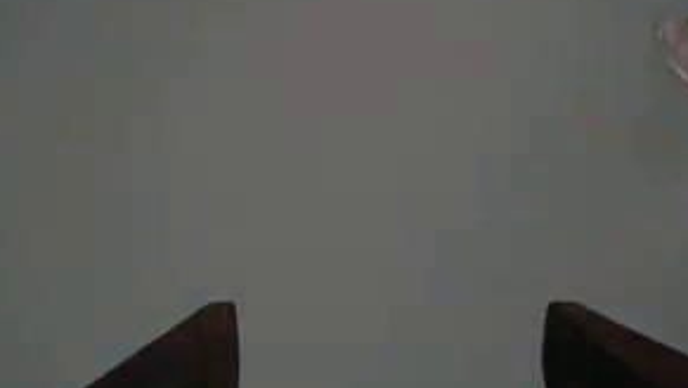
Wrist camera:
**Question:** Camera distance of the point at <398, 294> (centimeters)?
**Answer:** 30.8 cm

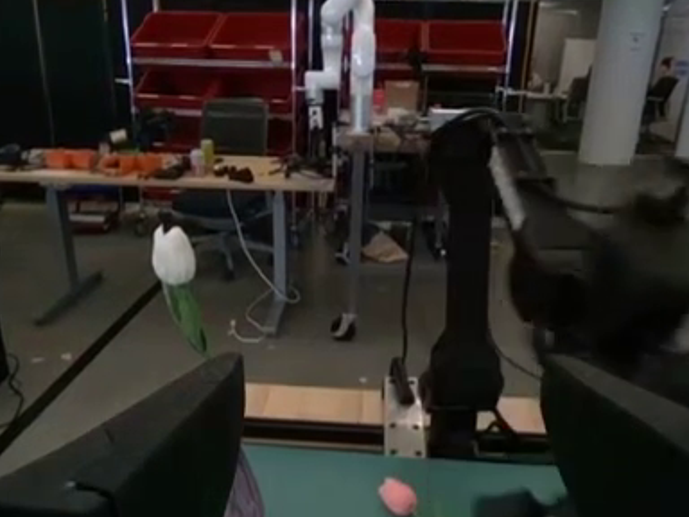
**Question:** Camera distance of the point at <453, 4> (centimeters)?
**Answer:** 440.9 cm

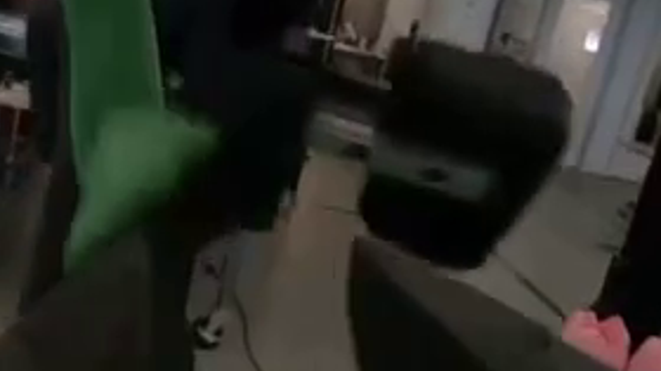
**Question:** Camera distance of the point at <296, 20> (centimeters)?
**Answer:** 19.3 cm

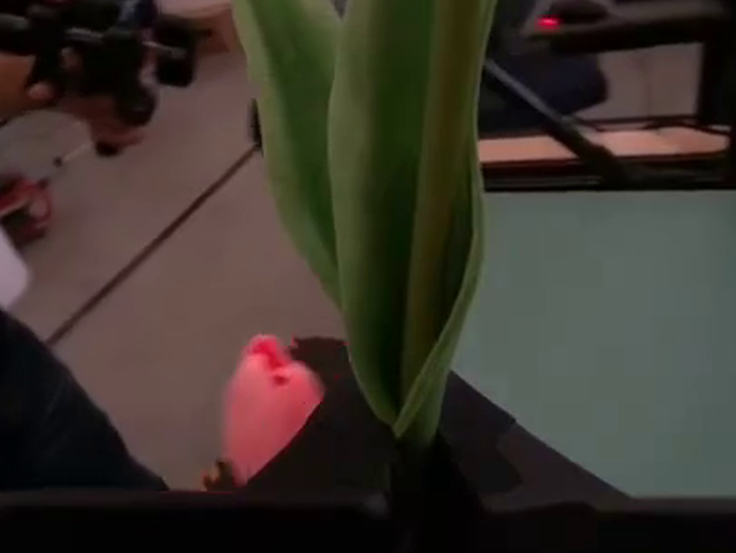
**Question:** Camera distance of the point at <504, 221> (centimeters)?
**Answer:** 75.8 cm

